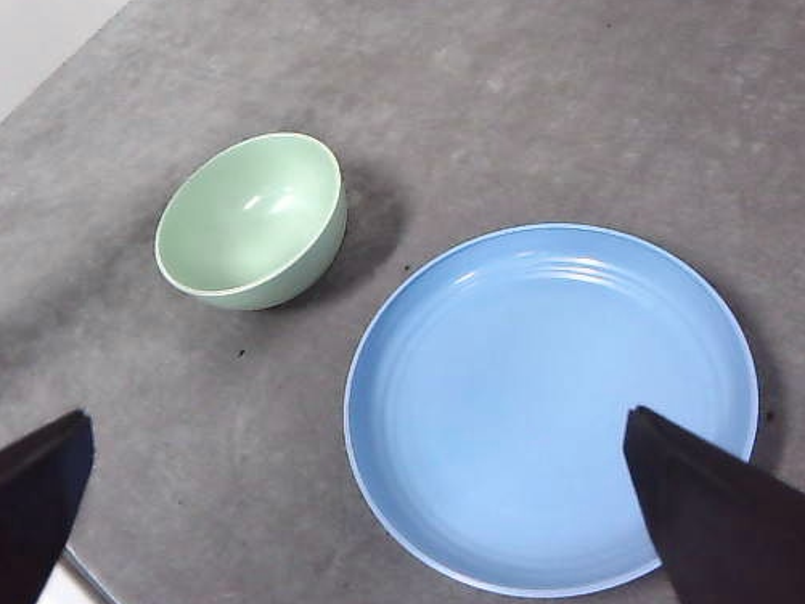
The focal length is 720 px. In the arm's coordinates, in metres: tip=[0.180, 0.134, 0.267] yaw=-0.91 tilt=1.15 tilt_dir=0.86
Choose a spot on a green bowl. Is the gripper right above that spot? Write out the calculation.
Green bowl: at (251, 232)
Where the gripper would land: below the image
Error right in the image: about -0.182 m
Error up in the image: about 0.315 m
Image right, in the arm's axes = (cos(yaw), sin(yaw)) = (cos(-0.91), sin(-0.91)) = (0.614, -0.790)
Image up, in the arm's axes = (-sin(yaw), cos(yaw)) = (0.790, 0.614)
Move = error right * image right + error up * image up = -0.182 * (0.614, -0.790) + 0.315 * (0.790, 0.614) = (0.137, 0.337) m
Target = tip + move = (0.180, 0.134) + (0.137, 0.337) = (0.317, 0.471) m
Length of the move = sqrt(0.137^2 + 0.337^2) = 0.364 m
Lined up (within 0.02 m)? 0.364 >= 0.02, so no
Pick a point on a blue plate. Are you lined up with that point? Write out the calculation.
Blue plate: at (500, 371)
Where the gripper would land: below the image
Error right in the image: about -0.016 m
Error up in the image: about 0.157 m
Image right, in the arm's axes = (cos(yaw), sin(yaw)) = (cos(-0.91), sin(-0.91)) = (0.614, -0.790)
Image up, in the arm's axes = (-sin(yaw), cos(yaw)) = (0.790, 0.614)
Move = error right * image right + error up * image up = -0.016 * (0.614, -0.790) + 0.157 * (0.790, 0.614) = (0.114, 0.109) m
Target = tip + move = (0.180, 0.134) + (0.114, 0.109) = (0.294, 0.243) m
Length of the move = sqrt(0.114^2 + 0.109^2) = 0.158 m
Lined up (within 0.02 m)? 0.158 >= 0.02, so no
